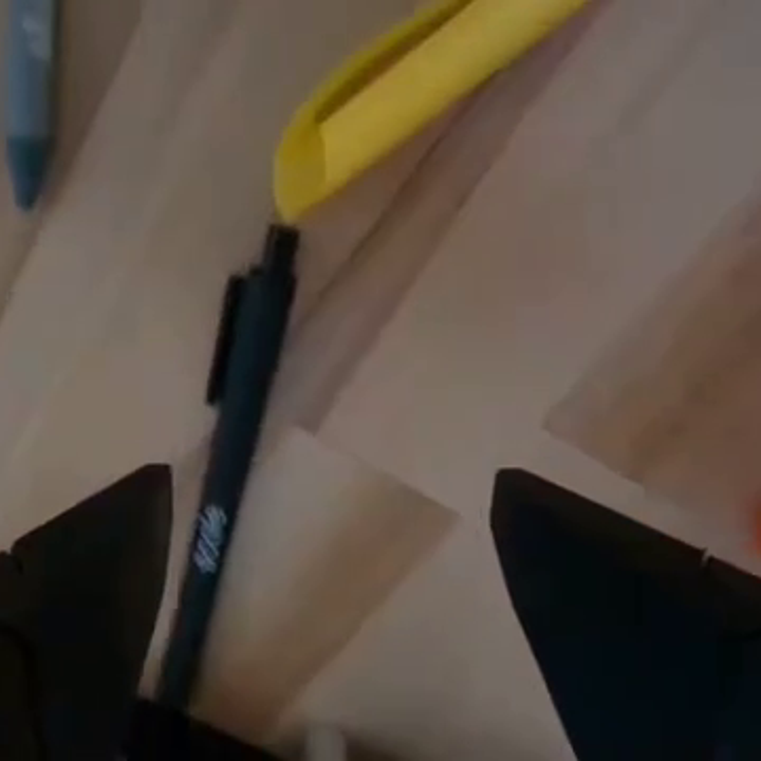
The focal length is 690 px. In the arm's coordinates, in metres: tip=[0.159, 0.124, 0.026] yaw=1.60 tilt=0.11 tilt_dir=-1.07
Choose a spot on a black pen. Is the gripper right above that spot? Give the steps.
Black pen: pixel (231, 470)
Going straight down, the gripper lands at: (350, 394)
Gap right in the picture ≈ -0.027 m
Gap up in the picture ≈ -0.017 m
Picture right, in the arm's axes = (cos(yaw), sin(yaw)) = (cos(1.60), sin(1.60)) = (-0.029, 1.000)
Picture up, in the arm's axes = (-sin(yaw), cos(yaw)) = (-1.000, -0.029)
Move = gap right × picture right + gap up × picture up = -0.027 × (-0.029, 1.000) + (-0.017) × (-1.000, -0.029) = (0.018, -0.027) m
Target = tip + move = (0.159, 0.124) + (0.018, -0.027) = (0.177, 0.097) m
Length of the move = √(0.018² + (-0.027)²) = 0.032 m
Lined up (within 0.02 m)? 0.032 ≥ 0.02, so no
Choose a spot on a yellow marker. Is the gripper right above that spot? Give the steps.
Yellow marker: pixel (417, 83)
Going straight down, the gripper lands at: (350, 394)
Gap right in the picture ≈ 0.009 m
Gap up in the picture ≈ 0.062 m
Picture right, in the arm's axes = (cos(yaw), sin(yaw)) = (cos(1.60), sin(1.60)) = (-0.029, 1.000)
Picture up, in the arm's axes = (-sin(yaw), cos(yaw)) = (-1.000, -0.029)
Move = gap right × picture right + gap up × picture up = 0.009 × (-0.029, 1.000) + 0.062 × (-1.000, -0.029) = (-0.062, 0.007) m
Target = tip + move = (0.159, 0.124) + (-0.062, 0.007) = (0.097, 0.131) m
Length of the move = √((-0.062)² + 0.007²) = 0.062 m
Lined up (within 0.02 m)? 0.062 ≥ 0.02, so no
